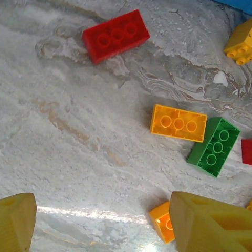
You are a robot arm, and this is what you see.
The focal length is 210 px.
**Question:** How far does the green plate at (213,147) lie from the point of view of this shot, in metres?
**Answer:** 0.234 m.

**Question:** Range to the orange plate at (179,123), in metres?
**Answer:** 0.228 m.

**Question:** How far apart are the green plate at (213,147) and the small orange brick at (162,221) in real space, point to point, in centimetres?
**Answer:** 10.1 cm.

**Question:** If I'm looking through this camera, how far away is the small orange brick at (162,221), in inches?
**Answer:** 8.8 in.

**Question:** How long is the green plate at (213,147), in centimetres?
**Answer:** 6.1 cm.

